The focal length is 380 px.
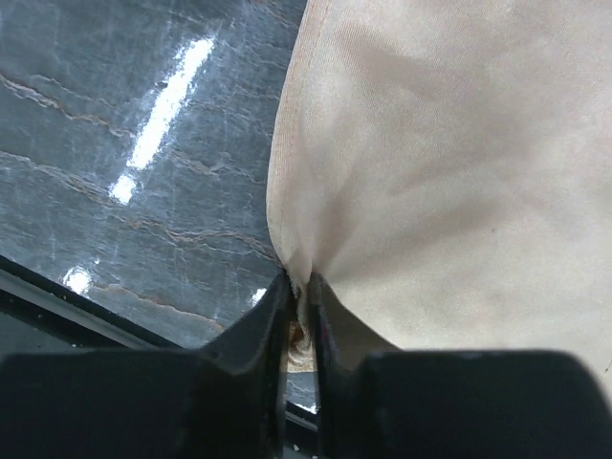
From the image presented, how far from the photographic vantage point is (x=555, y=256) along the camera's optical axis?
0.15m

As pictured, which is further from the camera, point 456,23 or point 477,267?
point 477,267

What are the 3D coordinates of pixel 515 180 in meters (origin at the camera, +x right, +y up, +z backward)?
(0.077, 0.018, -0.135)

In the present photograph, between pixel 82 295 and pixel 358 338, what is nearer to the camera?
pixel 358 338

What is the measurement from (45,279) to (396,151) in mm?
147

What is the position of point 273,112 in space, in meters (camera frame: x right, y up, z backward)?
(-0.011, 0.041, -0.130)

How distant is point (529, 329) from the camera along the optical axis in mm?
160

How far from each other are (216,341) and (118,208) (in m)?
0.08

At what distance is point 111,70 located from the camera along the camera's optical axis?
0.12 m

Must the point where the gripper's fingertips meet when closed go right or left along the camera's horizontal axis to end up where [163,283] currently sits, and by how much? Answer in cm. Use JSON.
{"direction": "left", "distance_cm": 5.5}

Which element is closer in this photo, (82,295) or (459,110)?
(459,110)

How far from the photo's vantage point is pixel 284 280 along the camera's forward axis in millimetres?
134

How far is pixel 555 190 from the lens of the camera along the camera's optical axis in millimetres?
137

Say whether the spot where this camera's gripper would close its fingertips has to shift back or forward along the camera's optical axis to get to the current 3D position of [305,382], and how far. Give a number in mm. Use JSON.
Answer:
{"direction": "forward", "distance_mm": 23}

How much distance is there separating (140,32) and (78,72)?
0.03 metres

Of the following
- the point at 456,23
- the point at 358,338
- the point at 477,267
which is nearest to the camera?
the point at 358,338

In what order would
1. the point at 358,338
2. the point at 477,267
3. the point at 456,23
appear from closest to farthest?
the point at 358,338
the point at 456,23
the point at 477,267

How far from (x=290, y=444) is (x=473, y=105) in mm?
174

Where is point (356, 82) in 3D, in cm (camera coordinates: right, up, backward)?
(1.7, 4.8, -12.2)

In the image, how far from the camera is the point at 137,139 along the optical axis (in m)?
0.13

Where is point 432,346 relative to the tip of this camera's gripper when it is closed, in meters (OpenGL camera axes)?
(0.058, -0.030, -0.012)

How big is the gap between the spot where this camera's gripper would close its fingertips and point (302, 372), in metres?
0.05

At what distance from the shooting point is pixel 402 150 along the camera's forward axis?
0.13 m

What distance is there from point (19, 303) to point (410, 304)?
163 millimetres

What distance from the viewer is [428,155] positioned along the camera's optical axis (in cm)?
13.1

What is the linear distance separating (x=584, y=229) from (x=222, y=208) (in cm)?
13.9

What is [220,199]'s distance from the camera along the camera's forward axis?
0.14 m
